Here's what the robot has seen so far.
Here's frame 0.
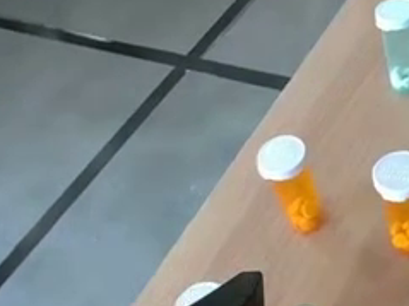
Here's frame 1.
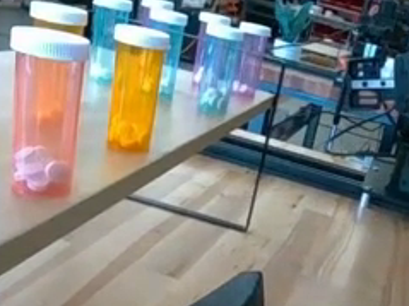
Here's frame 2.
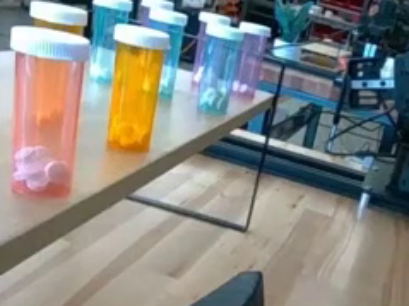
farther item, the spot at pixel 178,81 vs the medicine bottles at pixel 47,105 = spot at pixel 178,81
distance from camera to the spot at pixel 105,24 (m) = 0.44
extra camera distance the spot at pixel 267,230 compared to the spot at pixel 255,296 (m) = 0.51
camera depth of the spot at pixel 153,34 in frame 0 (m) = 2.59
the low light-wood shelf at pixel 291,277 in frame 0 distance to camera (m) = 0.31
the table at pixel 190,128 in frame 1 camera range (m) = 0.37
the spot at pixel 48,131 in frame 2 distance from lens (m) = 0.23
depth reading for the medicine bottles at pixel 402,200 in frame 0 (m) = 0.26
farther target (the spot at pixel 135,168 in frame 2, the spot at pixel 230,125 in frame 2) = spot at pixel 230,125 in frame 2
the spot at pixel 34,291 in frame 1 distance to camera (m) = 0.44
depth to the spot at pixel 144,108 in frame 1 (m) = 0.31
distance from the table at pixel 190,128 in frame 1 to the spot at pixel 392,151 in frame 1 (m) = 0.49
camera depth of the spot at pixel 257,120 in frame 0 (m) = 1.97
